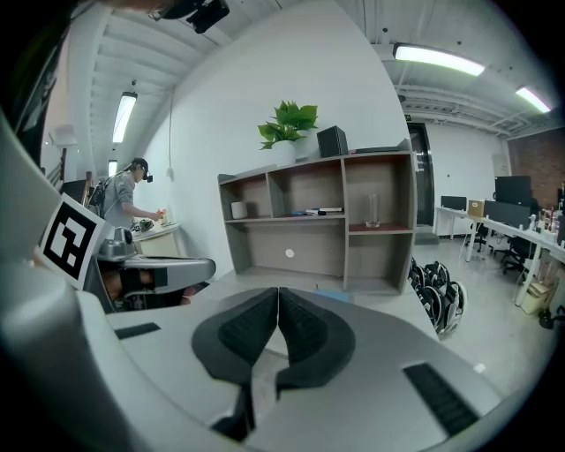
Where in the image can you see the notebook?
(336, 296)

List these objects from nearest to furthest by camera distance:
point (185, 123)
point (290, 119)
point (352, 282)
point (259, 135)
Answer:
point (290, 119), point (352, 282), point (259, 135), point (185, 123)

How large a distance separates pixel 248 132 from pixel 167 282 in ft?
2.764

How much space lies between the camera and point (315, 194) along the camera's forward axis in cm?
61.6

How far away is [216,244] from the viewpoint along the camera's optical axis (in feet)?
3.340

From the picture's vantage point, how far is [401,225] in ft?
1.429

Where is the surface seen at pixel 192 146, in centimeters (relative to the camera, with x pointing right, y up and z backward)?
(-77.7, 67.6, -94.8)

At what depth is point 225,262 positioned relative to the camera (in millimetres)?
1015

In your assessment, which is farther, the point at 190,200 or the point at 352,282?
the point at 190,200

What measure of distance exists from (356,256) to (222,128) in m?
1.145

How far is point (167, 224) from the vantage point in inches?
46.53

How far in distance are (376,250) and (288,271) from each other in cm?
48.5

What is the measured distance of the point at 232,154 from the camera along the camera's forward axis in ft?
2.532

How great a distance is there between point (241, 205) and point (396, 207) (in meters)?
0.750

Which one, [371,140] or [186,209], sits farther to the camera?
[186,209]

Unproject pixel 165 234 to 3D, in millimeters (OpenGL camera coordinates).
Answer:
(-907, -91, -857)

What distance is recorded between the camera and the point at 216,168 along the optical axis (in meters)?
0.853

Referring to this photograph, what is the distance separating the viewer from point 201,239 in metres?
1.107
